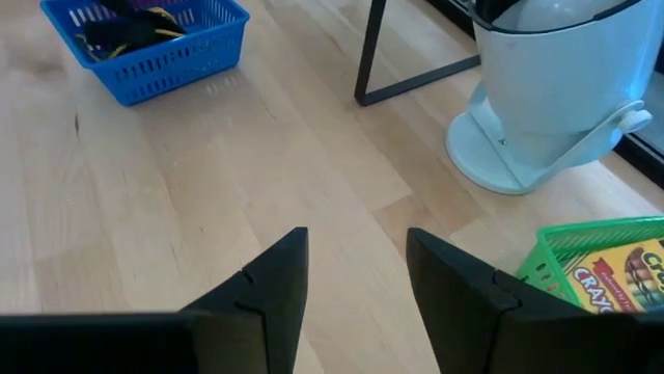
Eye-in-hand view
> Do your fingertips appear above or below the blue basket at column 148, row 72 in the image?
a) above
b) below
b
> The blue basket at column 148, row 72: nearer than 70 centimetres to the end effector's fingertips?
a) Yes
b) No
a
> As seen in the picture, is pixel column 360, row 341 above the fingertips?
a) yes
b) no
b
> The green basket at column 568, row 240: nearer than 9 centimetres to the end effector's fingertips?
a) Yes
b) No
b
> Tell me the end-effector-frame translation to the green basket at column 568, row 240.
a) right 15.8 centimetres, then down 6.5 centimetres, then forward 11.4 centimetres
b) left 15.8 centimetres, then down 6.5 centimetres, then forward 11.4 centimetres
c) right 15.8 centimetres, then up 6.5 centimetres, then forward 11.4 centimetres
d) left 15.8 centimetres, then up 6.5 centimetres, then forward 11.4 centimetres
a
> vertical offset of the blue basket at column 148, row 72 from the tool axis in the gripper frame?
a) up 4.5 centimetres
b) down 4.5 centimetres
a
